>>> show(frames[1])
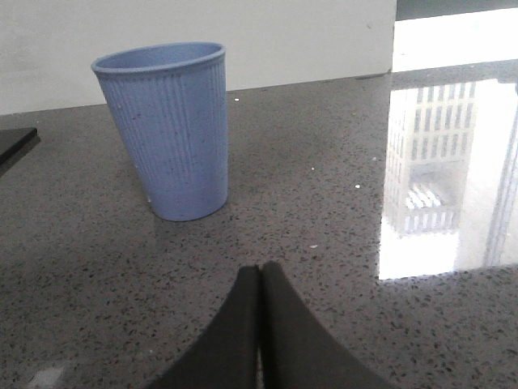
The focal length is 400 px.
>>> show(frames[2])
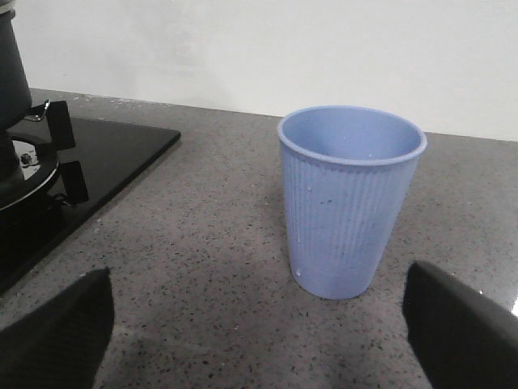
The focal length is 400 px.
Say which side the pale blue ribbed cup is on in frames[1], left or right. left
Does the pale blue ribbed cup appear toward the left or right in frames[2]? right
